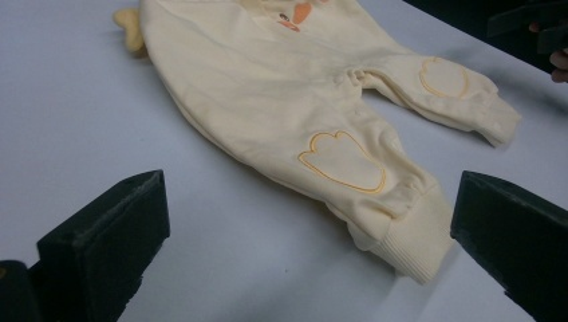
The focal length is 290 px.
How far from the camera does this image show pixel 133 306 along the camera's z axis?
0.127 meters

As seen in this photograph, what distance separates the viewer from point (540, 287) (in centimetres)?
6.4

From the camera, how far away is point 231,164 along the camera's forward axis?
19.6 cm

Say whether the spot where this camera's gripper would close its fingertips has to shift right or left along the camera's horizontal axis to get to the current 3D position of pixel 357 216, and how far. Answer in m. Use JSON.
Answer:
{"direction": "right", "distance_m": 0.028}

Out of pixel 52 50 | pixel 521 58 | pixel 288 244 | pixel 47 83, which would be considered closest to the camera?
pixel 288 244

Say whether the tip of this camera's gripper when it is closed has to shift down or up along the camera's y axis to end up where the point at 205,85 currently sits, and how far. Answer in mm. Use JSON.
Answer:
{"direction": "up", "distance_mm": 64}

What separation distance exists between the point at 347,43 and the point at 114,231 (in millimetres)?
361

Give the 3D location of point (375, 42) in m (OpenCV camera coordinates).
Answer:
(0.124, -0.157, 0.384)

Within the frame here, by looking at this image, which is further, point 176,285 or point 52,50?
point 52,50

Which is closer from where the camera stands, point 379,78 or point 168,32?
point 168,32

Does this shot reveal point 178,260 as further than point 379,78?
No

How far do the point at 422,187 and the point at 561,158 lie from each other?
0.777 feet

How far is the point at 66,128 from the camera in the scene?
18.3cm

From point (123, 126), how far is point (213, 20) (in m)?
0.156

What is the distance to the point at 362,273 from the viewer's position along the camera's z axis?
0.164 m

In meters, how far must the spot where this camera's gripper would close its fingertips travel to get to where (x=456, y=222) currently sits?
0.050

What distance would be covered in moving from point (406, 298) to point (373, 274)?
0.070 ft

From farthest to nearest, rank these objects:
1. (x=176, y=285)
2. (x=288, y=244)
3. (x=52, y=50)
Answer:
(x=52, y=50)
(x=288, y=244)
(x=176, y=285)

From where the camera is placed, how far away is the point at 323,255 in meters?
0.166

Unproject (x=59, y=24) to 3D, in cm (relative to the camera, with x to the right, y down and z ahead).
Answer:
(-19.9, -12.1, 25.7)

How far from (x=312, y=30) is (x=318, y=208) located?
0.863 ft

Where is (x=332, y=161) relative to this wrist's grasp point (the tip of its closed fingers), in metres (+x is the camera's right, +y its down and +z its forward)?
(0.021, -0.006, 0.074)

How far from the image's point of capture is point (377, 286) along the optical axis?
0.161 m

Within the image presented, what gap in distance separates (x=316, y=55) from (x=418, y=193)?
0.188 metres

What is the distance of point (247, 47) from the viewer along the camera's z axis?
291 mm

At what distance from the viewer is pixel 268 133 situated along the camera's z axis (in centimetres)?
20.1

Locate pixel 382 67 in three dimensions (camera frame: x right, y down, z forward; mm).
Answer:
(100, -93, 290)
